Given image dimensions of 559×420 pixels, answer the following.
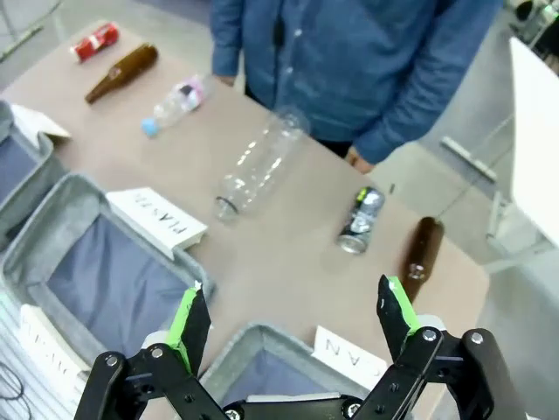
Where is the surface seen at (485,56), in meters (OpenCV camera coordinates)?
(1.318, -1.019, 1.563)

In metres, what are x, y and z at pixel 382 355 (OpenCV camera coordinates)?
(0.169, 0.228, 0.474)

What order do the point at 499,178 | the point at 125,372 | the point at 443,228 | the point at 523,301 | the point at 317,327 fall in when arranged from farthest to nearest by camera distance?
the point at 499,178, the point at 523,301, the point at 443,228, the point at 317,327, the point at 125,372

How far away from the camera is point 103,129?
55.8 cm

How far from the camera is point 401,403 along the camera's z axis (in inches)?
2.77

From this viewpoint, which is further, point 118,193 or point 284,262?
point 284,262

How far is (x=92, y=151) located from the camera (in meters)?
0.535

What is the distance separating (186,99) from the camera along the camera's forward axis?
1.872 ft

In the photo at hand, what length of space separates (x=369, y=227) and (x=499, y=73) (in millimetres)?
1892

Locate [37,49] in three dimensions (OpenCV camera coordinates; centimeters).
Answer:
(-195.0, -134.6, 179.2)

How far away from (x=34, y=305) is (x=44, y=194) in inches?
7.41

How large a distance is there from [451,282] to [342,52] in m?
0.464

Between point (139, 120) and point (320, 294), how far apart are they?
0.472 meters

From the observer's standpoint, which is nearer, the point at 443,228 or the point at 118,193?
the point at 118,193

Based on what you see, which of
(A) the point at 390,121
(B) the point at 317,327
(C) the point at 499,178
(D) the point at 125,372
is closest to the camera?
(D) the point at 125,372

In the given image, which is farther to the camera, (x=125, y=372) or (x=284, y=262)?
(x=284, y=262)

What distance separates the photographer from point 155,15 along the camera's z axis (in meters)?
2.060

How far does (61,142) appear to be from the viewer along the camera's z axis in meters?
0.531

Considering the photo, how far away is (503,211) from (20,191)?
2341 mm

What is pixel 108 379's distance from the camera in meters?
0.080

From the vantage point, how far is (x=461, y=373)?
8.7cm

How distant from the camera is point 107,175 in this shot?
522 mm

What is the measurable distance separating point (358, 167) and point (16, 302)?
0.702 m
